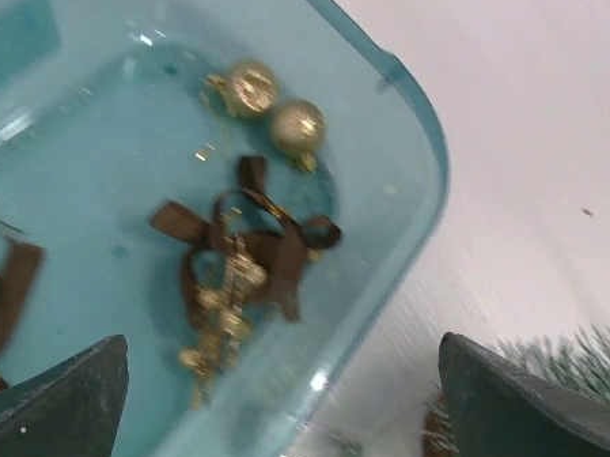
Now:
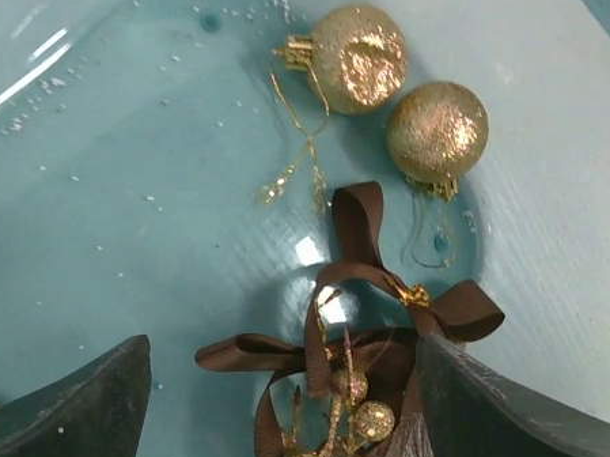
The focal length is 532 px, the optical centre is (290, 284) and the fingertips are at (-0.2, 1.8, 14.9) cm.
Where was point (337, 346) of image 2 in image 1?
[234, 235]
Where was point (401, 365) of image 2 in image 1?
[274, 251]
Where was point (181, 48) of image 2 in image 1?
[154, 81]
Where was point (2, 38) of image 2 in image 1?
[63, 65]
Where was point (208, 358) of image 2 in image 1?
[154, 218]
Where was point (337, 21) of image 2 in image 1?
[237, 66]
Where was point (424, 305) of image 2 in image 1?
[290, 218]
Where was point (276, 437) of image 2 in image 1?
[192, 283]
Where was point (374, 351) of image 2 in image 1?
[256, 240]
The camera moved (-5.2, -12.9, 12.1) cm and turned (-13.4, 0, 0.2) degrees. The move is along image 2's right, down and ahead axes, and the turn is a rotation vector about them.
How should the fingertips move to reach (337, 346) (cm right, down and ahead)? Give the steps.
Match in image 1: (234, 235)
Lens distortion: small
With the camera's turn undone = (234, 235) rotated by (13.4, 0, -0.2) degrees = (231, 105)
Shift in y = 105 - 346 = -241 px
Pixels from centre = 105 - 284 = -179 px
Depth = (focal length * move down - pixels from centre * move ahead) / shift = (532 * (-12.9) - (-179) * 12.1) / (-241) = (-6862.8 - (-2165.9)) / (-241) = -4696.9 / (-241) = 19.5 cm
Right of the camera = (x - centre x) * depth / focal length = (337 - 290) * 19.5 / 532 = 1.7 cm
Down from the camera = (y - centre y) * depth / focal length = (346 - 284) * 19.5 / 532 = 2.3 cm
From the fingertips = (right, down, depth) - fingertips = (1.7, 2.3, 19.5) - (-0.2, 1.8, 14.9) = (1.9, 0.5, 4.6) cm
Between the fingers? no
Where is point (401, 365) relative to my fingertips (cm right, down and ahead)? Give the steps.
Match in image 1: (274, 251)
Lens distortion: small
With the camera's turn undone = (274, 251) rotated by (13.4, 0, -0.2) degrees = (273, 122)
Shift in y = 122 - 365 = -243 px
Pixels from centre = 122 - 284 = -162 px
Depth = (focal length * move down - pixels from centre * move ahead) / shift = (532 * (-12.9) - (-162) * 12.1) / (-243) = (-6862.8 - (-1960.2)) / (-243) = -4902.6 / (-243) = 20.2 cm
Right of the camera = (x - centre x) * depth / focal length = (401 - 290) * 20.2 / 532 = 4.2 cm
Down from the camera = (y - centre y) * depth / focal length = (365 - 284) * 20.2 / 532 = 3.1 cm
From the fingertips = (right, down, depth) - fingertips = (4.2, 3.1, 20.2) - (-0.2, 1.8, 14.9) = (4.4, 1.3, 5.3) cm
Between the fingers? no
